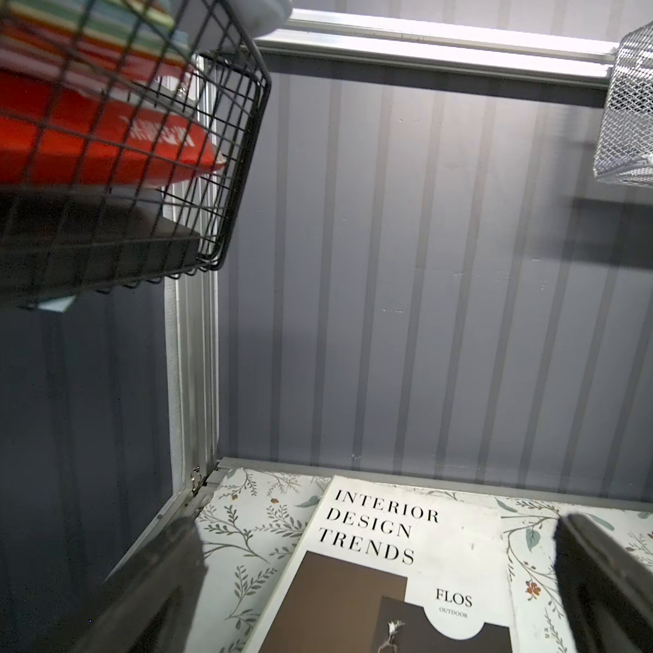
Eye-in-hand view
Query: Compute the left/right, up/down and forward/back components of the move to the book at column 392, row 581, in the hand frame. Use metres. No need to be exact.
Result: right by 0.01m, down by 0.20m and forward by 0.10m
